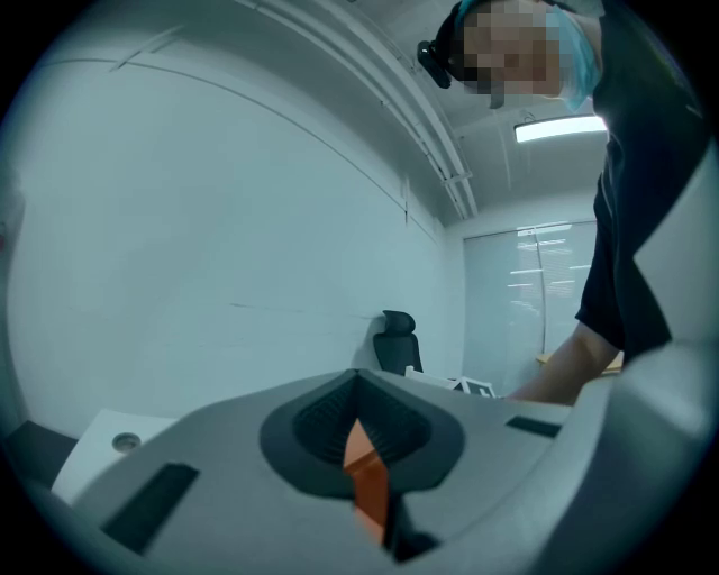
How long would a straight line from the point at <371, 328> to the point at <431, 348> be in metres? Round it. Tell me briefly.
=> Looks like 1.2m.
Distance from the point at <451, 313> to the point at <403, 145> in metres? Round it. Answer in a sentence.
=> I'd say 2.6m.
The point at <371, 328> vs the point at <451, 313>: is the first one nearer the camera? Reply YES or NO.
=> YES
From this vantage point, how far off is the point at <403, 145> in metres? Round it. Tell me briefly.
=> Looks like 1.9m.
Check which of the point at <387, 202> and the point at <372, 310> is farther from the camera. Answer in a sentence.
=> The point at <387, 202> lies farther out.
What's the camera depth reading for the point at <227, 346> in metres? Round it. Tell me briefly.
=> Close to 0.5m.
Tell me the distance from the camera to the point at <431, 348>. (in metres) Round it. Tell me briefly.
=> Around 1.9m.
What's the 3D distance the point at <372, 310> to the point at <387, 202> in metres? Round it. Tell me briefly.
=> 1.0m or so.
